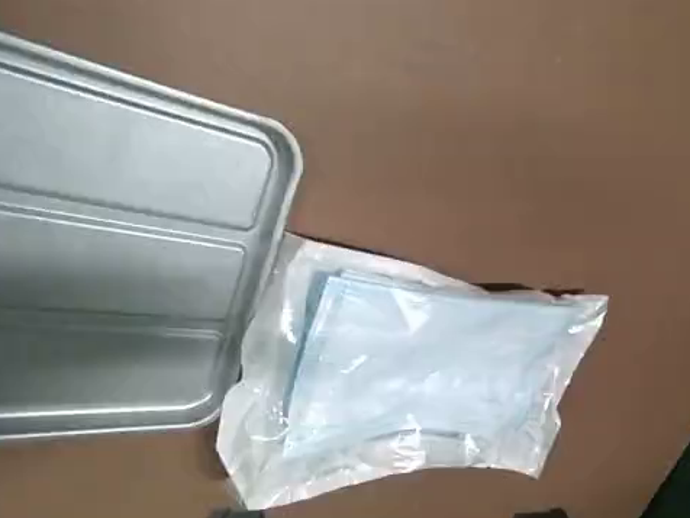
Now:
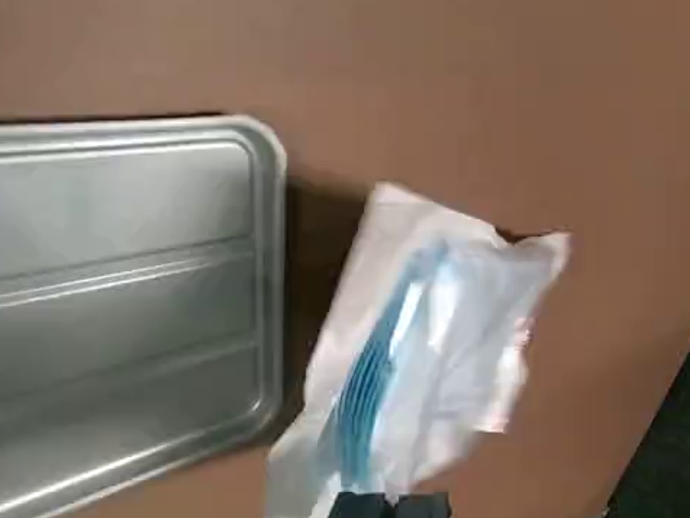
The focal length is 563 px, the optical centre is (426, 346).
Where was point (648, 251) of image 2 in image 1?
[648, 352]
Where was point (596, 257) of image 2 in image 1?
[603, 344]
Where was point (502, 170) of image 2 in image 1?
[538, 249]
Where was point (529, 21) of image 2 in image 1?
[578, 140]
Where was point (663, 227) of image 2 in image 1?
[663, 333]
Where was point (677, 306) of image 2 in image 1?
[669, 413]
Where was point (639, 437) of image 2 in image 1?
out of view
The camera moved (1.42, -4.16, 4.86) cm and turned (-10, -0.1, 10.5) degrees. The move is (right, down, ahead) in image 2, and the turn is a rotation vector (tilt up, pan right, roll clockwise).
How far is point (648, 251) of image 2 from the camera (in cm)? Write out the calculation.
Match in image 1: (648, 352)
Lens distortion: small
Corrected for the turn = (648, 352) rotated by (10, 0.1, -10.5) degrees = (642, 212)
Disparity in y = 212 - 251 = -39 px
Pixels from centre = 212 - 346 = -134 px
Depth = (focal length * move down - pixels from centre * move ahead) / disparity = (563 * (-4.16) - (-134) * 4.86) / (-39) = (-2342.08 - (-651.24)) / (-39) = -1690.84 / (-39) = 43.4 cm
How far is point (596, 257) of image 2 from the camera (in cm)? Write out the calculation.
Match in image 1: (603, 344)
Lens distortion: small
Corrected for the turn = (603, 344) rotated by (10, 0.1, -10.5) degrees = (595, 212)
Disparity in y = 212 - 257 = -45 px
Pixels from centre = 212 - 346 = -134 px
Depth = (focal length * move down - pixels from centre * move ahead) / disparity = (563 * (-4.16) - (-134) * 4.86) / (-45) = (-2342.08 - (-651.24)) / (-45) = -1690.84 / (-45) = 37.6 cm
